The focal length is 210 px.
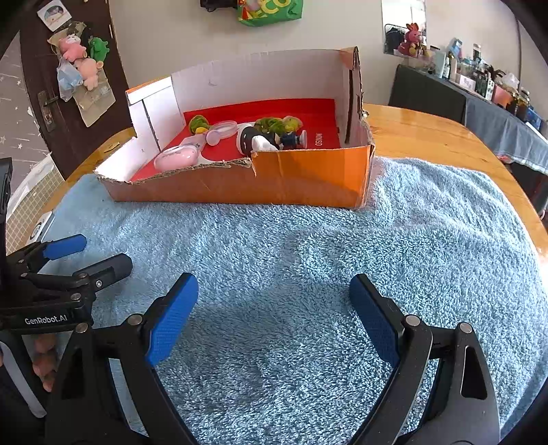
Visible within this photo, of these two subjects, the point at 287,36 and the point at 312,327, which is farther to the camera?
the point at 287,36

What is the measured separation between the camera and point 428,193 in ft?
0.51

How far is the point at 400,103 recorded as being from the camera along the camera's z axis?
2.968 ft

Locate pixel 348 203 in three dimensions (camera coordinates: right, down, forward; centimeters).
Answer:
(5.6, -1.1, 15.0)

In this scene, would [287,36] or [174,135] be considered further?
[287,36]

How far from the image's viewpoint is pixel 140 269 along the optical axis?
0.14 metres

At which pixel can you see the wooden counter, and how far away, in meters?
(445,144), 0.231 meters

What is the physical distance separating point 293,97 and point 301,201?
207 mm

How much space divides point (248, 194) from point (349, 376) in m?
0.14

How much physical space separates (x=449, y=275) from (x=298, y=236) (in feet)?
0.37

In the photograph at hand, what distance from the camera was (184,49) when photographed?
36.60 inches

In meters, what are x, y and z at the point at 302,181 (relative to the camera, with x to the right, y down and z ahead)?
(0.020, -0.024, 0.136)

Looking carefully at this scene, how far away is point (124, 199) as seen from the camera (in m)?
0.20

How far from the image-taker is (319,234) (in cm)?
14.0

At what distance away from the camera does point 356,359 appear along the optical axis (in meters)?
0.08

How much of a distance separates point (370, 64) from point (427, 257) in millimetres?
1287

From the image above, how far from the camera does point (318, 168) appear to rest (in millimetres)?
124

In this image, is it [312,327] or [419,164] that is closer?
[312,327]
